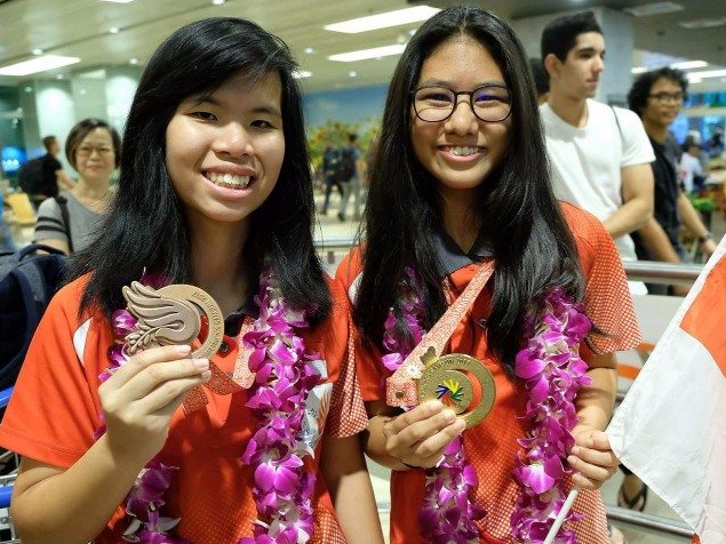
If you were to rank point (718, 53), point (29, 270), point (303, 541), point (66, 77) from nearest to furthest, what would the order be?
point (303, 541), point (29, 270), point (718, 53), point (66, 77)

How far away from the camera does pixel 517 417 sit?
1.39 meters

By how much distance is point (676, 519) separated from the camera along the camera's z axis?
2658 mm

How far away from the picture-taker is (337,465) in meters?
1.36

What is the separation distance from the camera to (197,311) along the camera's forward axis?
3.47 feet

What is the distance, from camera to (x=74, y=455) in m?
1.11

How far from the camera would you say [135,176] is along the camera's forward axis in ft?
4.04

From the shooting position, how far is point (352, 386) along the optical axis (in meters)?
1.34

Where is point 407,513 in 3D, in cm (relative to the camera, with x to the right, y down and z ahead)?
(10, 52, 145)

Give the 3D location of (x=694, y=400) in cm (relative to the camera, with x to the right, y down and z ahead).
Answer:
(62, 24, 128)

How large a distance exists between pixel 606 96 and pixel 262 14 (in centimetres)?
485

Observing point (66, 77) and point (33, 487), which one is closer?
point (33, 487)

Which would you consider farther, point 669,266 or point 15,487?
point 669,266

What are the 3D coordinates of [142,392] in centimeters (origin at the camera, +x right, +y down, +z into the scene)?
(-32, 17, 97)

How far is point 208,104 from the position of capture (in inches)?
45.7

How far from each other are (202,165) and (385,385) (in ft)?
1.87

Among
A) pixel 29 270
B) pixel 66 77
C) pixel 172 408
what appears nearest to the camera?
pixel 172 408

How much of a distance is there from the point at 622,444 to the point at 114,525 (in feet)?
3.05

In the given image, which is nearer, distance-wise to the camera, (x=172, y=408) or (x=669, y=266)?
(x=172, y=408)

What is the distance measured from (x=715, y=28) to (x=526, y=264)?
31.5 ft

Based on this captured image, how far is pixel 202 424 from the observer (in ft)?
3.85

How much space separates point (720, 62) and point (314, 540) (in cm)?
1307

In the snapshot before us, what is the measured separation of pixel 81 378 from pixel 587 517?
1064 millimetres
